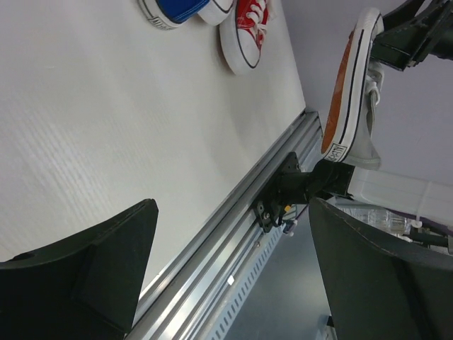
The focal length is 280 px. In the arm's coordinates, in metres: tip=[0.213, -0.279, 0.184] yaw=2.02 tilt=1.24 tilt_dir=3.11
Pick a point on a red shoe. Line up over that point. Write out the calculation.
Red shoe: at (244, 28)
Spot straight below the gripper: (83, 205)
Gap right in the picture ~ 0.191 m
Gap up in the picture ~ 0.255 m
Picture right, in the arm's axes = (cos(yaw), sin(yaw)) = (cos(2.02), sin(2.02)) = (-0.434, 0.901)
Picture up, in the arm's axes = (-sin(yaw), cos(yaw)) = (-0.901, -0.434)
Move = gap right * picture right + gap up * picture up = 0.191 * (-0.434, 0.901) + 0.255 * (-0.901, -0.434) = (-0.313, 0.061) m
Goal = tip + move = (0.213, -0.279) + (-0.313, 0.061) = (-0.100, -0.218) m
Length of the move = sqrt((-0.313)**2 + 0.061**2) = 0.319 m
Lined up before moving (within 0.02 m)? 0.319 >= 0.02, so no
